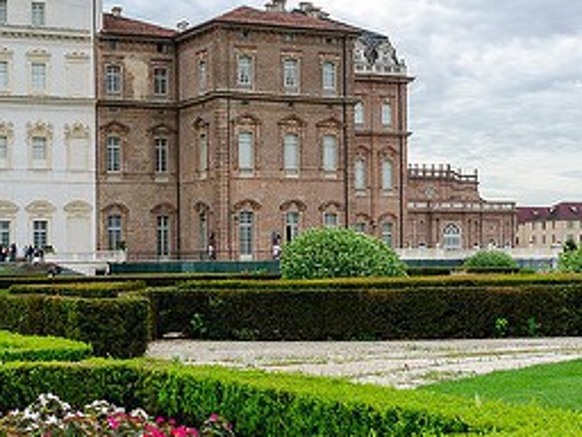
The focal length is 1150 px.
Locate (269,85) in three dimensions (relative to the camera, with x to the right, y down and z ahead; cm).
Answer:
(-96, -570, 5023)

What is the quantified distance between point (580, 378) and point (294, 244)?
12.7 metres

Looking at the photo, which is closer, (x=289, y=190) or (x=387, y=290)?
(x=387, y=290)

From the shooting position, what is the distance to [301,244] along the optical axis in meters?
24.3

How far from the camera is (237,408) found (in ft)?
24.3

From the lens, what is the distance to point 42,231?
4791 centimetres

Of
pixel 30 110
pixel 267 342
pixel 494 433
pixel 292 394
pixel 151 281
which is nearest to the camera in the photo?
pixel 494 433

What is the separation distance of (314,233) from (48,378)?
16.0m

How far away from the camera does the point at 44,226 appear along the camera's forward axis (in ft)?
157

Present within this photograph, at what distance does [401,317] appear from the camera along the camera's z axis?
19.5 metres

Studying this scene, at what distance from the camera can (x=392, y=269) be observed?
80.8 feet

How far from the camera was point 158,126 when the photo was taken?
5155cm

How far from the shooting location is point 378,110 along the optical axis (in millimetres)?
58754

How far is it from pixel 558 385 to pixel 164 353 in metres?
6.69

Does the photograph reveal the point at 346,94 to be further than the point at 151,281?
Yes

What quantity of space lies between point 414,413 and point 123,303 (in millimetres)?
9585

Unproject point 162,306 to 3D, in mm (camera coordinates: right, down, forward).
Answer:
(-2197, 1496, 19590)

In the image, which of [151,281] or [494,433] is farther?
[151,281]

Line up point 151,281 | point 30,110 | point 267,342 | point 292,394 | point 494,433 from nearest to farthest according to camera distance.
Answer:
point 494,433 → point 292,394 → point 267,342 → point 151,281 → point 30,110

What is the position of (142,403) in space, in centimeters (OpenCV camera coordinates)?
(-111, 138, 847)

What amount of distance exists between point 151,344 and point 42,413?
10677 mm

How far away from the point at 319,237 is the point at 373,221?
3149cm

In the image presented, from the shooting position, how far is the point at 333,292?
19.6 metres
